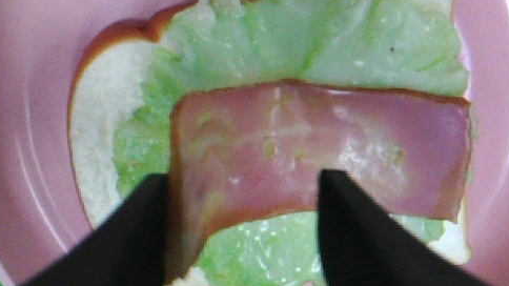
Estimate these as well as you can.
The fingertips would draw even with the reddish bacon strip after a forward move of 0.7 inches.
